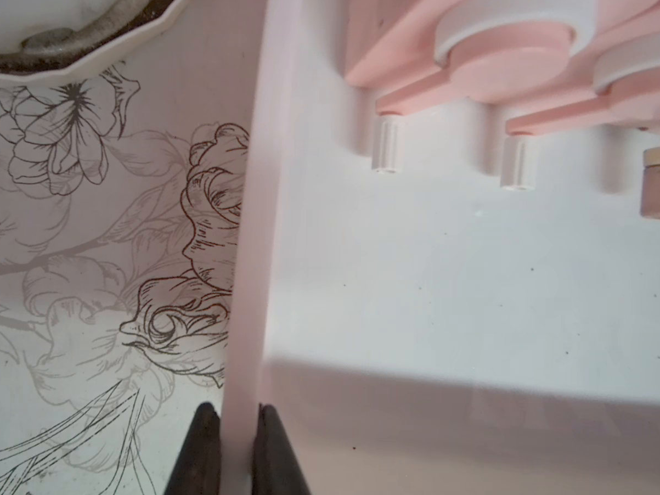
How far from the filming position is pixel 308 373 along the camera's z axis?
0.152 metres

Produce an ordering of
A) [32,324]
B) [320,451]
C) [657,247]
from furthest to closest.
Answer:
[657,247], [320,451], [32,324]

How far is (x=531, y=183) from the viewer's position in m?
0.171

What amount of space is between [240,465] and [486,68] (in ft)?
0.332

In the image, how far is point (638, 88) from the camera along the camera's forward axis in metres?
0.112

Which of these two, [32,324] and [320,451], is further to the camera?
[320,451]

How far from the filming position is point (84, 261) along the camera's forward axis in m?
0.125

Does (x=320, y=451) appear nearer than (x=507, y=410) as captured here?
Yes

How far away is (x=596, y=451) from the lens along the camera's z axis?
19.4 centimetres

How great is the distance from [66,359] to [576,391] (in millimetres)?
209

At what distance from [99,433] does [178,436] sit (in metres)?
0.030

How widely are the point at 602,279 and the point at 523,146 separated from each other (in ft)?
0.216

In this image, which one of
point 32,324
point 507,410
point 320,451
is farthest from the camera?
point 507,410

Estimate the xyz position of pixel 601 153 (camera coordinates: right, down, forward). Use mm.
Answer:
(107, -38, 182)

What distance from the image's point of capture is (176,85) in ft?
0.440

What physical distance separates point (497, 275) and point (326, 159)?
3.30 inches

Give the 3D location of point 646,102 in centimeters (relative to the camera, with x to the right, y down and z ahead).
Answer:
(7.8, -3.6, 11.6)

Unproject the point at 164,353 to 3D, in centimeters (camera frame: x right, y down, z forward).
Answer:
(-6.6, 3.9, 13.8)

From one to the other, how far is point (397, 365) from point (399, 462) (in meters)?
0.036

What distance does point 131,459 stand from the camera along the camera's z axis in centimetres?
13.5

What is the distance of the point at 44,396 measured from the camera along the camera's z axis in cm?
12.2

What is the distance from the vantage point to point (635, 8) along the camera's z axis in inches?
3.81
